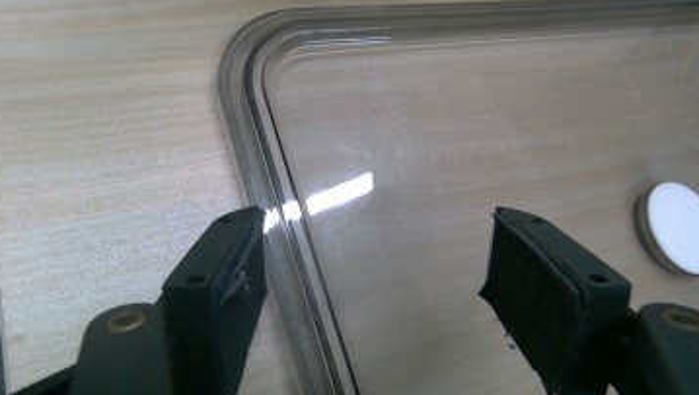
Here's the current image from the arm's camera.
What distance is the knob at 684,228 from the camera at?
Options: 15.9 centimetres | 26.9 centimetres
15.9 centimetres

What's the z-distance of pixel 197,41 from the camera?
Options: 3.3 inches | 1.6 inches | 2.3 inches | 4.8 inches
4.8 inches

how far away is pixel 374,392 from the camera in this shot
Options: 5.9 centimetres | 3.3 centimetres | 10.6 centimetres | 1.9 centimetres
10.6 centimetres

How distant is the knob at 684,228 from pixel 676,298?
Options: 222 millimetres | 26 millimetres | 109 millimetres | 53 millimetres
26 millimetres

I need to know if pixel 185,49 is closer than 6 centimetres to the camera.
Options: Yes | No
No

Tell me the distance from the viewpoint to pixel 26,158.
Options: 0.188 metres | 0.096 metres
0.096 metres

